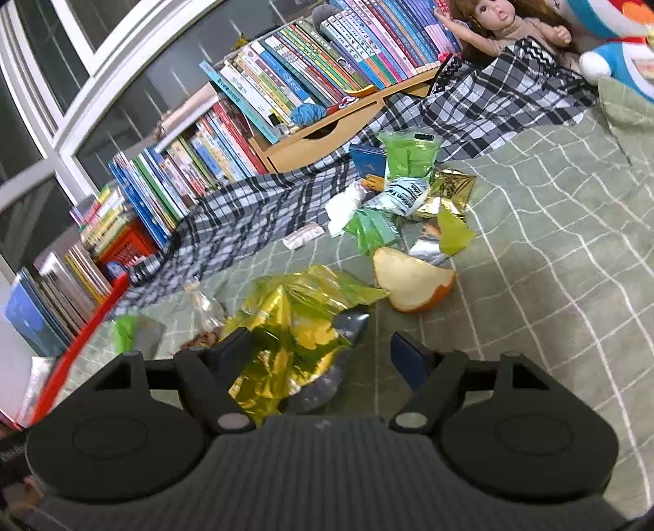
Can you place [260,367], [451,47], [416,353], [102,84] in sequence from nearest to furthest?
[416,353] → [260,367] → [451,47] → [102,84]

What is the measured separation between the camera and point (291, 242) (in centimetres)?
33.1

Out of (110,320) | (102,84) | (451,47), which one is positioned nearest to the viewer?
(451,47)

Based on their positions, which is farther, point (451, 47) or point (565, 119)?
point (451, 47)

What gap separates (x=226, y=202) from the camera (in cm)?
61.6

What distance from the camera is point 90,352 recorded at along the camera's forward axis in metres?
0.45

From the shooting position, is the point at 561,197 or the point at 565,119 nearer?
the point at 561,197

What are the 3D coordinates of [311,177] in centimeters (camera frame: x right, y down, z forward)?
(-2.3, -16.1, 56.7)

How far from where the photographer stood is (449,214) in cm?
20.2

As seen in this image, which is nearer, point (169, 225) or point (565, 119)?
point (565, 119)

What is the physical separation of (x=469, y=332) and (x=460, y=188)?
0.419ft

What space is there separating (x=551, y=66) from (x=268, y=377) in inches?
19.62

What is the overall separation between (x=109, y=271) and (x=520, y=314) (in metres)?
0.95

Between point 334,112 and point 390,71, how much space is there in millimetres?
131

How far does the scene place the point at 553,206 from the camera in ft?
0.58

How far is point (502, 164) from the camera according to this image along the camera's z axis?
24.5cm

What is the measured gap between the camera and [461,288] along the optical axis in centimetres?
18.1

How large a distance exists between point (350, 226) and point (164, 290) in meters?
0.41

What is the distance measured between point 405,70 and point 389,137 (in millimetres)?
352

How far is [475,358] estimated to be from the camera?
0.14 metres

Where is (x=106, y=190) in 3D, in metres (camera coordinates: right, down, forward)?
(-0.561, -0.184, 0.627)

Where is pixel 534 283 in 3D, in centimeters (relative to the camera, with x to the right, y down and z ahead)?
(12.3, 1.3, 14.8)

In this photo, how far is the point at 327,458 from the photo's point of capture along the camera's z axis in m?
0.05
